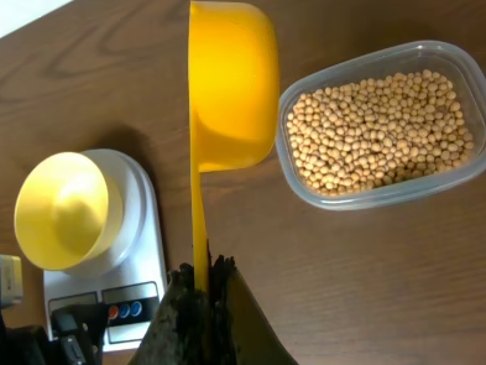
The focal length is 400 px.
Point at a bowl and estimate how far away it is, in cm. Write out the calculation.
Location: (428, 55)
Opposite edges: (363, 56), (410, 199)
Size in pixels = √((410 - 363)² + (199 - 56)²) = 151 px
True size ≈ 12.1 cm
Depth = focal length × true size / size in pixels = 400 × 12.1 / 151 = 32.1 cm
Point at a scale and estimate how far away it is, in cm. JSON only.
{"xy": [118, 280], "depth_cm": 42.6}
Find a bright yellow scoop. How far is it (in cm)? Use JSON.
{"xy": [233, 60], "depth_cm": 10.7}
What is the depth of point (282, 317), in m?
0.38
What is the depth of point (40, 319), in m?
0.48
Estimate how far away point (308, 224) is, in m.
0.39
